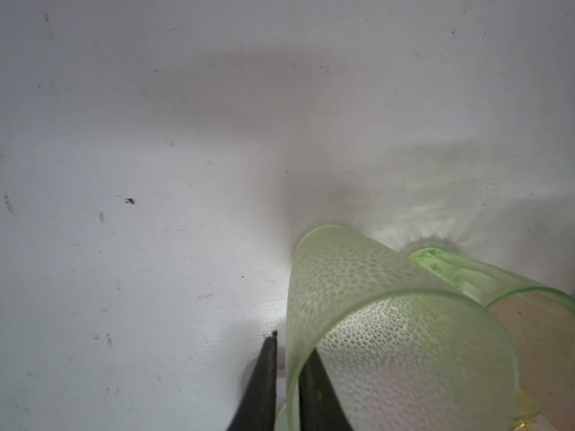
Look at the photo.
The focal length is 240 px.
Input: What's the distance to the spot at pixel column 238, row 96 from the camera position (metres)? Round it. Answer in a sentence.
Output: Measured from the camera, the spot at pixel column 238, row 96 is 0.16 metres away.
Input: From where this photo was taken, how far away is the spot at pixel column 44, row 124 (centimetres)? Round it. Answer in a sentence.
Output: From the lens, the spot at pixel column 44, row 124 is about 16 centimetres away.
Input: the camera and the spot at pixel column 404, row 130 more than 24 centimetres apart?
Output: no
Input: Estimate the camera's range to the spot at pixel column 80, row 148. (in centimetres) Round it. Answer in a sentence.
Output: Relative to the camera, the spot at pixel column 80, row 148 sits at a depth of 16 centimetres.
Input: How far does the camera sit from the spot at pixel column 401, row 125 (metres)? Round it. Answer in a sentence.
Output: The z-distance from the camera to the spot at pixel column 401, row 125 is 0.17 metres.
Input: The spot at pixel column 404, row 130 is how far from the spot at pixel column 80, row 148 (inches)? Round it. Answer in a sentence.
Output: distance from the spot at pixel column 80, row 148 to the spot at pixel column 404, row 130 is roughly 9 inches
